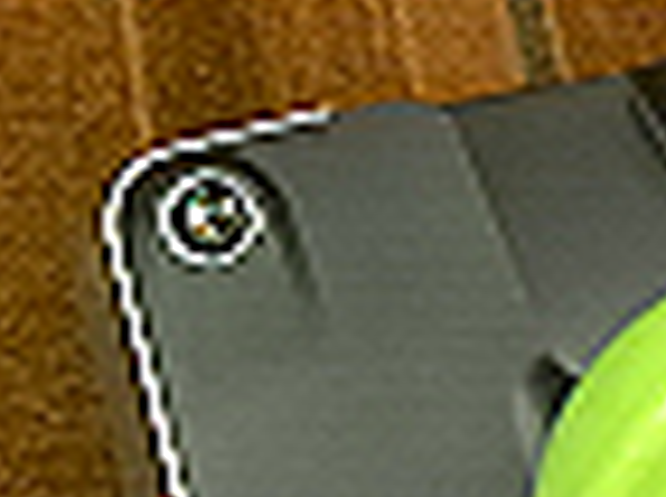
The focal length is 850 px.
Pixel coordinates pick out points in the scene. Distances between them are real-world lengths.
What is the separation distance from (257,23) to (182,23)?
0.072 meters

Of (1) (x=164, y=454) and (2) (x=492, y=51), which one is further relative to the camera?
(2) (x=492, y=51)

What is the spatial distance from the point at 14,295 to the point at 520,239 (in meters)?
0.412

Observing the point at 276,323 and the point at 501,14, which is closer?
the point at 276,323

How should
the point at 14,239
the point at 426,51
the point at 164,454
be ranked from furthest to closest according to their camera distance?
1. the point at 426,51
2. the point at 14,239
3. the point at 164,454

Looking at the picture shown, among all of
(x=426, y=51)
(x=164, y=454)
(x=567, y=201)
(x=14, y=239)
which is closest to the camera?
(x=164, y=454)

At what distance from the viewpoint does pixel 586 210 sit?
58.4 centimetres

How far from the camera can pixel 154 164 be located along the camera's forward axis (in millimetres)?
487

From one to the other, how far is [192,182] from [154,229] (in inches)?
1.37

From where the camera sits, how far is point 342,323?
0.483 metres

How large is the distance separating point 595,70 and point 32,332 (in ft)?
2.097

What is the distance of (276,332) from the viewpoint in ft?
1.556

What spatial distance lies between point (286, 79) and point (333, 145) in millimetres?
322

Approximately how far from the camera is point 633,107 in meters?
0.630

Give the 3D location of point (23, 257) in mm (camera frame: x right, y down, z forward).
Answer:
(-255, 8, 716)

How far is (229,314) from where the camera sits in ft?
1.547

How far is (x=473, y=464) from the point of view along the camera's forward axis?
1.536 ft

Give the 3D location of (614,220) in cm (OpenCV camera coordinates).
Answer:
(19.6, -2.0, 58.2)

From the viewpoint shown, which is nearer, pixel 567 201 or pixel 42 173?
pixel 567 201

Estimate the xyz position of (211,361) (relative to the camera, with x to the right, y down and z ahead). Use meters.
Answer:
(-0.065, 0.060, 0.461)

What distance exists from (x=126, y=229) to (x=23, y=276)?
0.281m

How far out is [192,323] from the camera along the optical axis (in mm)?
465

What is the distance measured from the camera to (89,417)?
69.4 centimetres
